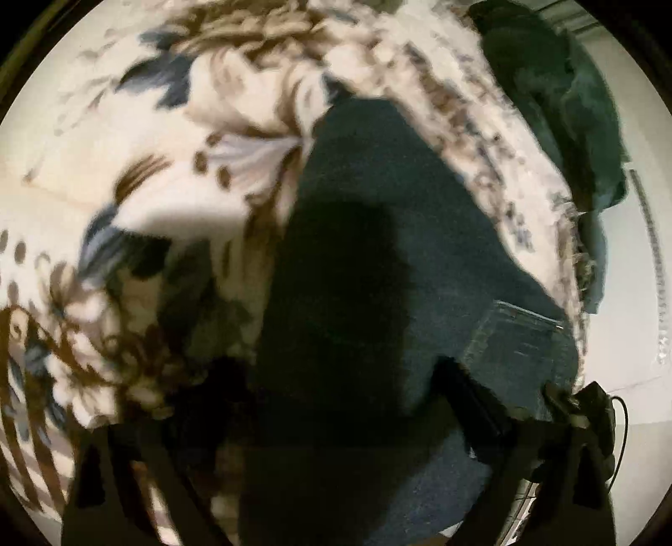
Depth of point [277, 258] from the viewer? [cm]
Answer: 10.6
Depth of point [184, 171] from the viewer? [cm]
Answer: 9.1
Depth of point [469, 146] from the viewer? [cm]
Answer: 21.0
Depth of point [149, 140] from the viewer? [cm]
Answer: 8.2
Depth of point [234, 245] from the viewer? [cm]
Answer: 9.9
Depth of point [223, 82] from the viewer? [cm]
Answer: 10.1
